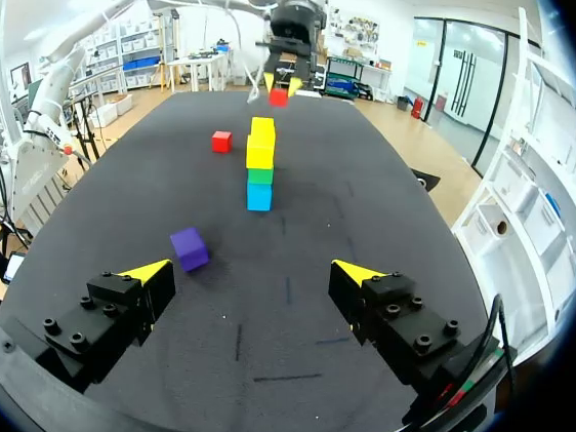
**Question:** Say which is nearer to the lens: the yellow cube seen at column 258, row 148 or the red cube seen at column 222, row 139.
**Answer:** yellow cube

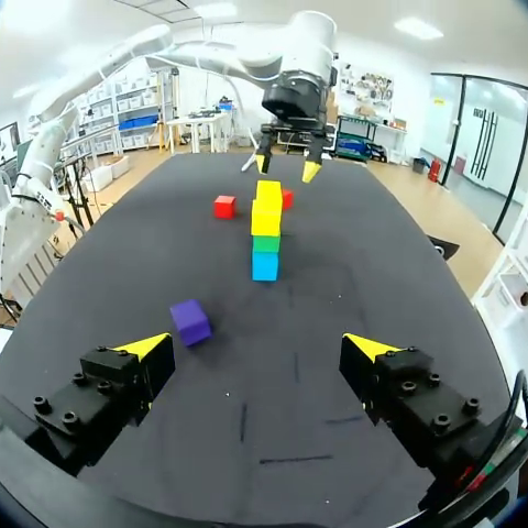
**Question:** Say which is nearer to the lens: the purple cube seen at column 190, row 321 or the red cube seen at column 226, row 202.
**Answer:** purple cube

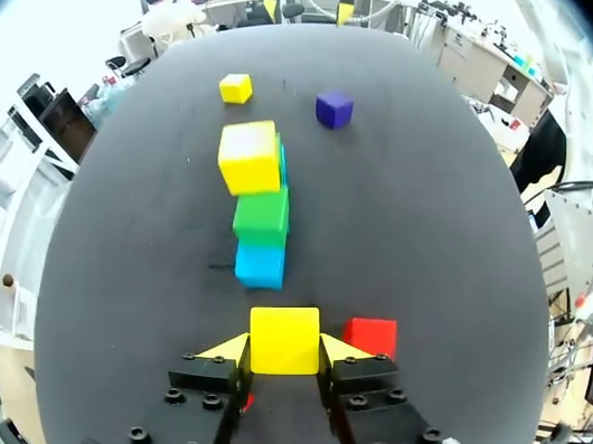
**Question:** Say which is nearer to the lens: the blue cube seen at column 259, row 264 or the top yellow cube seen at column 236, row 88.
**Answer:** blue cube

